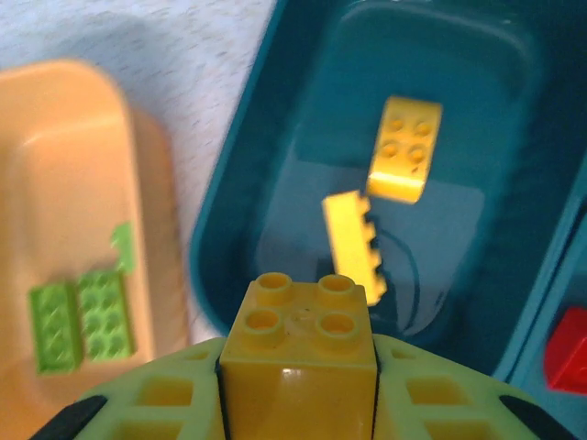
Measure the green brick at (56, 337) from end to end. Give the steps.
Physical size ≈ 6.3 cm
Edge pixels: (51, 285), (61, 372)
Size in pixels = √((61 − 51)² + (372 − 285)²) = 88 px
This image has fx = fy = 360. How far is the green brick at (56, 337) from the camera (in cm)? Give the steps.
Depth = focal length × physical size / size in pixels = 360 × 6.3 / 88 = 25.8 cm
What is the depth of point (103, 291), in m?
0.25
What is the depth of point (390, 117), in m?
0.21
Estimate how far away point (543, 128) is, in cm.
19.8
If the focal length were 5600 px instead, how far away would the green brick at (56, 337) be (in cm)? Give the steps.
Depth = focal length × physical size / size in pixels = 5600 × 6.3 / 88 = 400.9 cm
